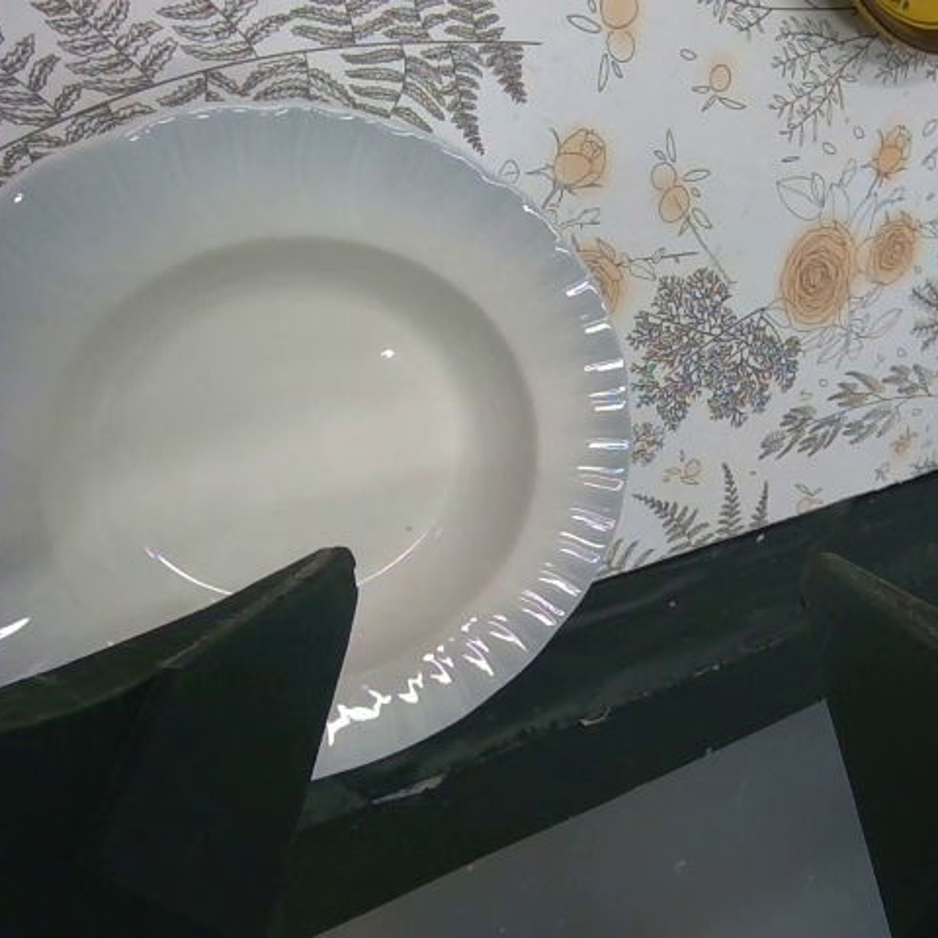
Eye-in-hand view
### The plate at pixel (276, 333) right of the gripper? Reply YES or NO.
NO

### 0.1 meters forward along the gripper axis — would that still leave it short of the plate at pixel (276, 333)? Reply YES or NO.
NO

